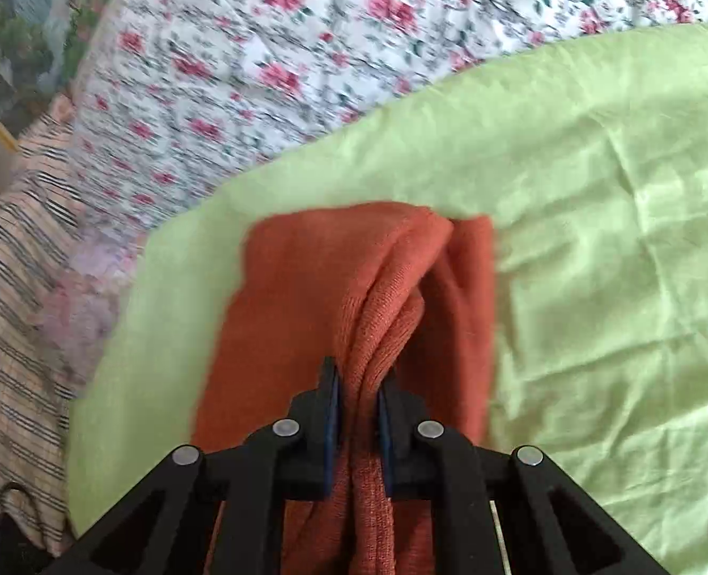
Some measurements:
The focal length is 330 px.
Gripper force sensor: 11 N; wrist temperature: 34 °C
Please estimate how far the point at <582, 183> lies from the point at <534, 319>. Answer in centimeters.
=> 9.2 centimetres
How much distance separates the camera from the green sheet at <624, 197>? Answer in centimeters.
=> 13.6 centimetres
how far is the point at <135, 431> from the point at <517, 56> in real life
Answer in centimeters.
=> 61.7 centimetres
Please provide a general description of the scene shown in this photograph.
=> A black two-fingered gripper is pinching a rust-orange knitted fabric item that lies on a light green cloth. White fabric with pink flowers extends across the top of the view, and a striped fabric is visible at the left edge.
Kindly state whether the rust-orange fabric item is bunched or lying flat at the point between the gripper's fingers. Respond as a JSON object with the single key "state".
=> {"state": "bunched"}
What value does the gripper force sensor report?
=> It reports 11 N.
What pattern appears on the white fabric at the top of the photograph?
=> The white fabric bears a floral pattern of pink or red blossoms with dark stems.
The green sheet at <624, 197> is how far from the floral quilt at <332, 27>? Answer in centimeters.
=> 29.6 centimetres
